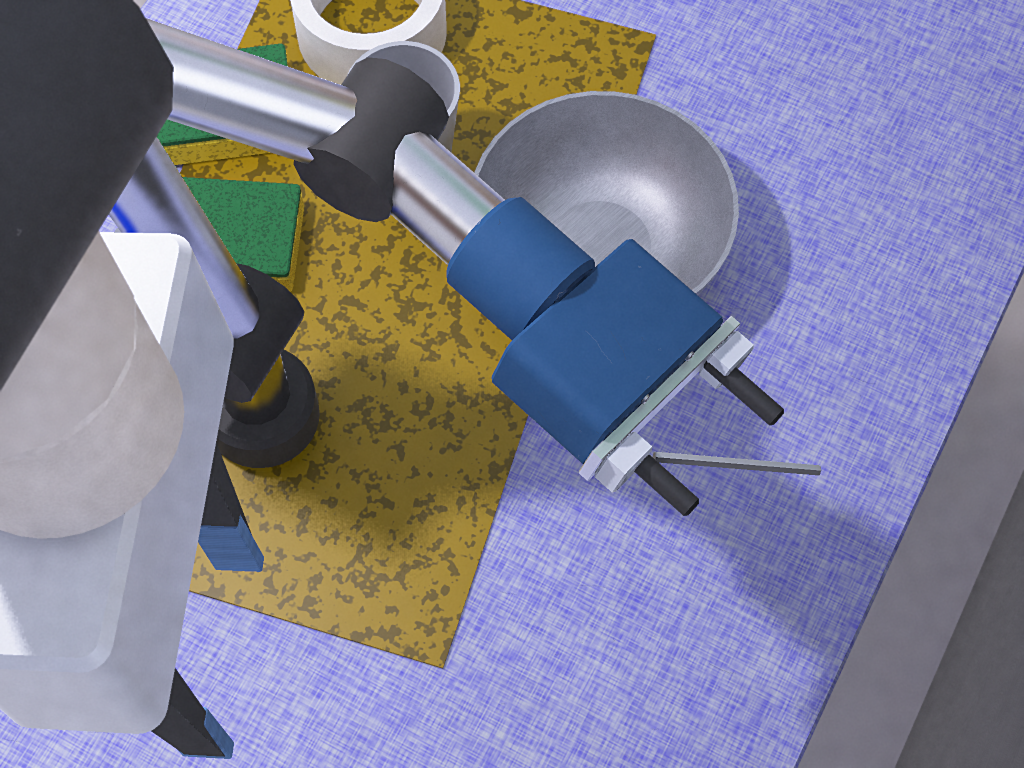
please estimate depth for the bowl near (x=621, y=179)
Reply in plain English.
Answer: I'd estimate 110.9cm.
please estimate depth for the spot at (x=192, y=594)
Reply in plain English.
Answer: I'd estimate 100.1cm.
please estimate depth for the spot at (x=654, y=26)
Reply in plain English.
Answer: I'd estimate 117.3cm.
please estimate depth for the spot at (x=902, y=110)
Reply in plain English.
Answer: I'd estimate 114.5cm.
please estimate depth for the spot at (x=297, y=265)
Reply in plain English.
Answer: I'd estimate 109.1cm.
